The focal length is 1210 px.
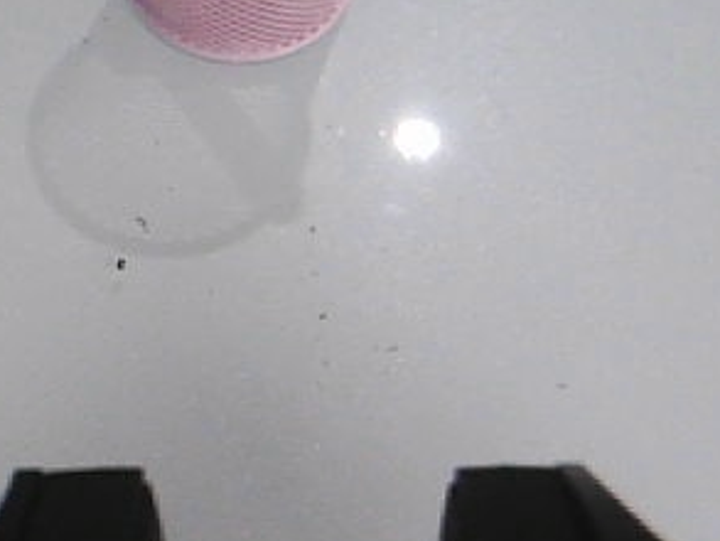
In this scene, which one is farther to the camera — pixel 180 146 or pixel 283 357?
pixel 180 146

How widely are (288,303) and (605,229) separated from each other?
10.6 cm

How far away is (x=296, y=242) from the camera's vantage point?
0.38 meters

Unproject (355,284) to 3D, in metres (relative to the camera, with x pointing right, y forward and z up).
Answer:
(-0.002, 0.378, -0.004)

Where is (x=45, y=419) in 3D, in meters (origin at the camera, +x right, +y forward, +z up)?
(-0.092, 0.349, -0.043)

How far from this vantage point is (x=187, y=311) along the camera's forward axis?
0.37 metres

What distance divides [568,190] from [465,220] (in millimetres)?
36

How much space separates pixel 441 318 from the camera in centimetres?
37.6

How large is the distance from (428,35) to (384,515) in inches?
6.68

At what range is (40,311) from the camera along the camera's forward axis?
0.36 meters

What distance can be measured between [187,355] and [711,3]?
227 millimetres

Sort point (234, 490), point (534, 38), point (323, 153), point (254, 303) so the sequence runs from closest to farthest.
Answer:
point (234, 490) < point (254, 303) < point (323, 153) < point (534, 38)

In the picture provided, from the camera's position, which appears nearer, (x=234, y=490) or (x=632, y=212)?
(x=234, y=490)

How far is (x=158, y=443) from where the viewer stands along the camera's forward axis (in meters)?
0.35

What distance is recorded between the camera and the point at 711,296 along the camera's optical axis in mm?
389

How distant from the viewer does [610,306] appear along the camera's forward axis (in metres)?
0.38

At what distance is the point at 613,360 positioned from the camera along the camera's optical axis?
376 millimetres

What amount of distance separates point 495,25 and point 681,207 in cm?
9.0

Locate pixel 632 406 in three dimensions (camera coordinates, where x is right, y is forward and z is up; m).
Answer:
(0.081, 0.370, -0.040)

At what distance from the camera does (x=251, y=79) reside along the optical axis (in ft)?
1.34

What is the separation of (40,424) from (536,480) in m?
0.26

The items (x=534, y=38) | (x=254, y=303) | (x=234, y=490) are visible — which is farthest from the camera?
(x=534, y=38)

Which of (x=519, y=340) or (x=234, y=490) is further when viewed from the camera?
(x=519, y=340)
